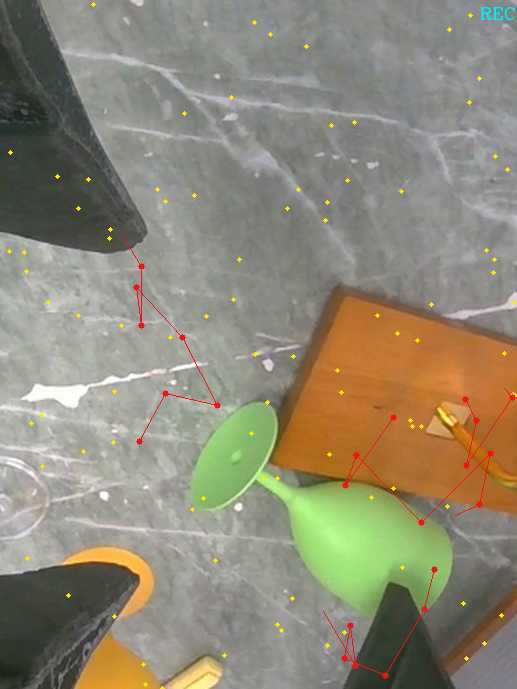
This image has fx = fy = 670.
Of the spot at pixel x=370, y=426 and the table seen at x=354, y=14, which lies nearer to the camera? The table seen at x=354, y=14
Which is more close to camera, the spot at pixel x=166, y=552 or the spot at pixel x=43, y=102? The spot at pixel x=43, y=102
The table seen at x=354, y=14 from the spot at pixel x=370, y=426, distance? 228 mm
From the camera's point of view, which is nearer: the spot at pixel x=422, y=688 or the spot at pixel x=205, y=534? The spot at pixel x=422, y=688
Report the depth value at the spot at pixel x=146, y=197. 361 mm
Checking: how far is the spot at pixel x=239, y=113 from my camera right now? 354 mm
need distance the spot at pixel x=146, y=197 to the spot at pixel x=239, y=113 63 mm
